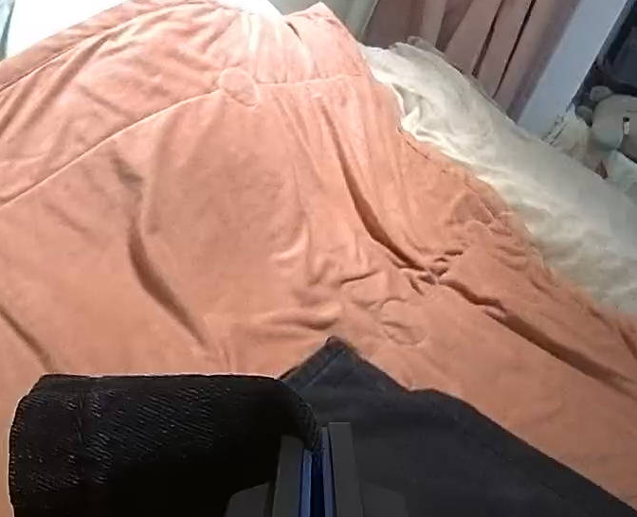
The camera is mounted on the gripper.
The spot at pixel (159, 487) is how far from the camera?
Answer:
approximately 11.1 cm
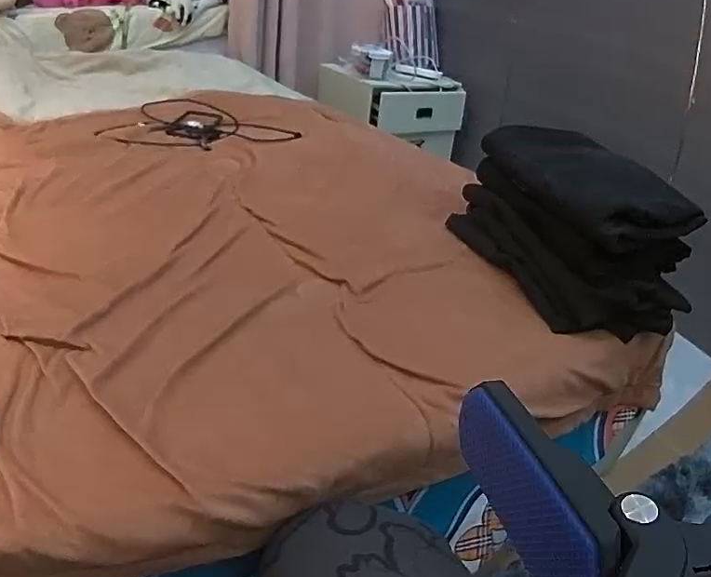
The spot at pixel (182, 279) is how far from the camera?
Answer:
approximately 63.5 cm
